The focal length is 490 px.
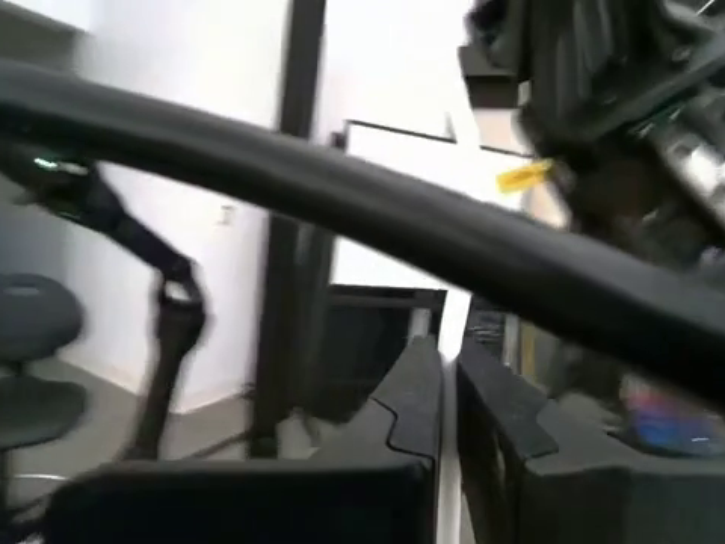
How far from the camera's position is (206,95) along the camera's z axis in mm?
2762

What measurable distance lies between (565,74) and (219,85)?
9.436 ft

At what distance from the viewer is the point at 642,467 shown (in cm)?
3.4

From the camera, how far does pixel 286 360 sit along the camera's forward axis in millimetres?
591

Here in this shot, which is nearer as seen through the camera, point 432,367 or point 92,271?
point 432,367

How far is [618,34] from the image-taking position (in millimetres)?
152

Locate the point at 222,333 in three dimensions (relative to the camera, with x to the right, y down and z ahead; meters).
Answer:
(-0.848, 0.375, 3.052)

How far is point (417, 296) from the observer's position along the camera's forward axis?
3.02 metres

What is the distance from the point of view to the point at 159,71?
2.80 meters

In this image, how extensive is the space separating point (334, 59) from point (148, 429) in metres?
2.87

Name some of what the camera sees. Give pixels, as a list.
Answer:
- thin white strip [446, 487]

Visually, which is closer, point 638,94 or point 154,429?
point 638,94

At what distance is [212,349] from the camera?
3.03 meters

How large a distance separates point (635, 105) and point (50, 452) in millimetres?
2739

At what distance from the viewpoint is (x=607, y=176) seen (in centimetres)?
17.4

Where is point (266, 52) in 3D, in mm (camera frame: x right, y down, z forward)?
(-510, -1180, 2658)

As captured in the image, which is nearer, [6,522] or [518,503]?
[518,503]

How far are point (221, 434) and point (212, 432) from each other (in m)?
0.05
